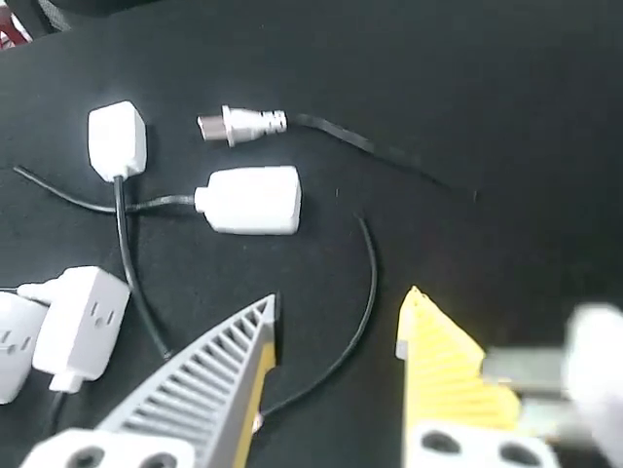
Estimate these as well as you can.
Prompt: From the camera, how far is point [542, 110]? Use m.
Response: 0.273 meters

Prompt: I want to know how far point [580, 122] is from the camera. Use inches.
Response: 10.4 inches

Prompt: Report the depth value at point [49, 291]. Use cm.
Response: 22.6 centimeters

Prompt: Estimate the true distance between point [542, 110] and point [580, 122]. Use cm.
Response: 2.2 centimeters

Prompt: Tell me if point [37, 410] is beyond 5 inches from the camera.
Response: yep

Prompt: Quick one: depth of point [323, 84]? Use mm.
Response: 310 millimeters

